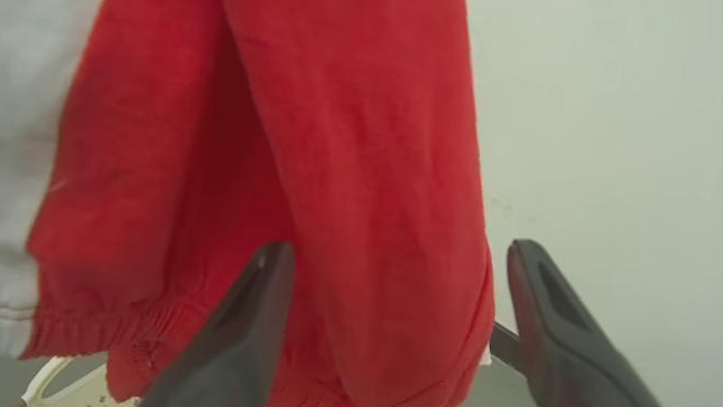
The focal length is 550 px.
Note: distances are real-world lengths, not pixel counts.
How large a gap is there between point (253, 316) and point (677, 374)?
55.9cm

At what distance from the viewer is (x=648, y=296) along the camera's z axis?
50.2 cm

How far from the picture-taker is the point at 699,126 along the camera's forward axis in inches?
16.45

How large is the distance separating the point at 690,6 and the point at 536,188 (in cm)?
21.8

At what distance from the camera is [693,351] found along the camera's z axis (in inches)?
19.14

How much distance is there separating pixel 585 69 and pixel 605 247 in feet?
0.573

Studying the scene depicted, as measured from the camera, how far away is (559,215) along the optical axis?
0.543m

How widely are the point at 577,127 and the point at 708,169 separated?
0.391 ft

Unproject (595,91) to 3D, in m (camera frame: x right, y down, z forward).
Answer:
(0.208, -0.101, 0.471)

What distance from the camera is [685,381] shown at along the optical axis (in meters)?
0.504

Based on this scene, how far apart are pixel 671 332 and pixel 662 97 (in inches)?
9.11

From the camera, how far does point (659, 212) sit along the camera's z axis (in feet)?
1.530

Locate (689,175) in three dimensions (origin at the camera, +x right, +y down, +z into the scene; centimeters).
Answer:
(27.9, -2.5, 43.7)

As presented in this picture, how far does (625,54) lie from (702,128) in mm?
88

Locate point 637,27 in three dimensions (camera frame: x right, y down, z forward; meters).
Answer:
(0.224, -0.144, 0.428)

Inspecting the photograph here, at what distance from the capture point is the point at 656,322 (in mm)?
506

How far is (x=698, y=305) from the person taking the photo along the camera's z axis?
1.540ft

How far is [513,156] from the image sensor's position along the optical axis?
56.0 centimetres
